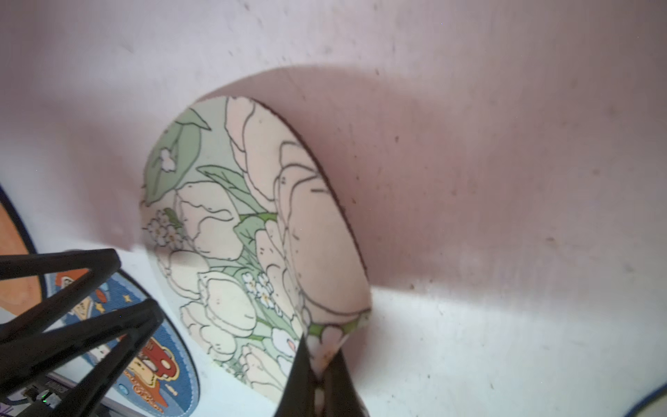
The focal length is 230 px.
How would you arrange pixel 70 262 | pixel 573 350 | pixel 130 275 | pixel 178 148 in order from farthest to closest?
1. pixel 130 275
2. pixel 70 262
3. pixel 178 148
4. pixel 573 350

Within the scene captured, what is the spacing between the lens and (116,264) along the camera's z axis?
0.17m

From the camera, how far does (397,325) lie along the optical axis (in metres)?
0.12

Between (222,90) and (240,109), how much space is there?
1.3 centimetres

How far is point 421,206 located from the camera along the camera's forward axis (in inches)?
3.67

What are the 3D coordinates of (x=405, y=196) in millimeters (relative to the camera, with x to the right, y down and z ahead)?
(32, -5, 94)

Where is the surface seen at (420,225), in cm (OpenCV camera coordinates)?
(3.9, 0.7, 9.6)

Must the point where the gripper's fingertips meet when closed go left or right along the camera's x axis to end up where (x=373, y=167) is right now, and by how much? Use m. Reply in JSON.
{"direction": "right", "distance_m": 0.019}

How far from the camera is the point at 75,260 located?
149 millimetres

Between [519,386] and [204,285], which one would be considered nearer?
[519,386]

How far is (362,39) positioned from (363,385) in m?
0.16

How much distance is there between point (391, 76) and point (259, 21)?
0.06m

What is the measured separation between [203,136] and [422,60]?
10.0 centimetres

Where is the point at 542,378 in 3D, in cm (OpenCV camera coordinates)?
(9.2, 6.7, 9.8)

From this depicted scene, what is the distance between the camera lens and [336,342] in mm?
75

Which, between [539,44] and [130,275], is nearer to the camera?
[539,44]

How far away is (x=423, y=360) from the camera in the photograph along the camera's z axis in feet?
0.38

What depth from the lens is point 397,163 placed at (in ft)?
0.30

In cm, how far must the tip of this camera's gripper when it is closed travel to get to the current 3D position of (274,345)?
6.7

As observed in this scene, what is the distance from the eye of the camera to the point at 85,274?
0.16 m

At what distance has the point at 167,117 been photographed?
0.12 m

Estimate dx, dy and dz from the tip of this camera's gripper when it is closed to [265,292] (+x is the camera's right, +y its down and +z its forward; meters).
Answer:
(-0.034, -0.006, 0.038)

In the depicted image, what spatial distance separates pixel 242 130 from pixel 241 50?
0.03 m

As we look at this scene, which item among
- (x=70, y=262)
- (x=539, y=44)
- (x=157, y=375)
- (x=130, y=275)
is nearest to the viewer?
(x=539, y=44)

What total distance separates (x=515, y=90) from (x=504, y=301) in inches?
2.90

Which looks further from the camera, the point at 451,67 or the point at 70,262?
the point at 70,262

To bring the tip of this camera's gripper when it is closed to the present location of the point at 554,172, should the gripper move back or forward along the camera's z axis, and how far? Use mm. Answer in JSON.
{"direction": "back", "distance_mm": 19}
